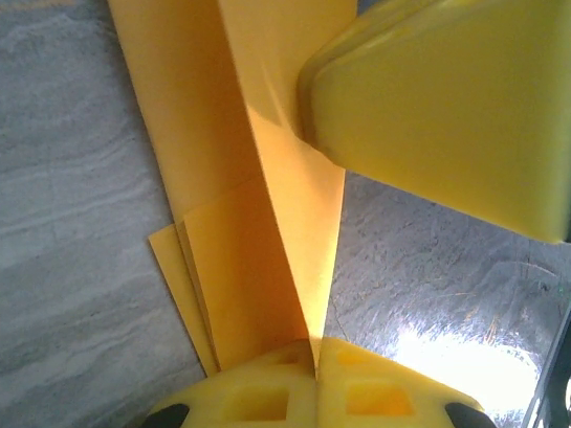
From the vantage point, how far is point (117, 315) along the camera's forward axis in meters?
0.069

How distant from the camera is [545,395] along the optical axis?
249mm

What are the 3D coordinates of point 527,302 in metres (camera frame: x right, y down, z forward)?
(0.133, 0.049, 0.218)

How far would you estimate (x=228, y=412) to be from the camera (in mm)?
68

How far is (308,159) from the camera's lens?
0.078m

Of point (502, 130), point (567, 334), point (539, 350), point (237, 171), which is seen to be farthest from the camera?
point (567, 334)

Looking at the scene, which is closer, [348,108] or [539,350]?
[348,108]

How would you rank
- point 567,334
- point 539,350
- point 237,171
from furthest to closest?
point 567,334 → point 539,350 → point 237,171

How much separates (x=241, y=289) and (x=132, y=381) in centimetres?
2.4

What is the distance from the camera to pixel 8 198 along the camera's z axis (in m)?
0.058

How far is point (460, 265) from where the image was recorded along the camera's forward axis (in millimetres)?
157

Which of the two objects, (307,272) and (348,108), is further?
(307,272)

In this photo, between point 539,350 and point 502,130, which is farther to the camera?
point 539,350

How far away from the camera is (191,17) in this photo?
66 millimetres

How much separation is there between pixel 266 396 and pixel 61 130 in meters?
0.054

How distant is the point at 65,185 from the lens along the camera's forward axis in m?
0.063

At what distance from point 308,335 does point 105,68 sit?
0.209 feet

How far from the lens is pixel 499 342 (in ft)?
0.623

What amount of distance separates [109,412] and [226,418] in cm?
2.0

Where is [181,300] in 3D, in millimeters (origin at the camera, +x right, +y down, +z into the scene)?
(-19, 16, 77)

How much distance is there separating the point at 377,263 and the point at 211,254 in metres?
0.058

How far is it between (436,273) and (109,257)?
0.113 meters

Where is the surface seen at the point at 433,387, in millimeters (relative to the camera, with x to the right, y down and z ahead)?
(24, 29, 66)
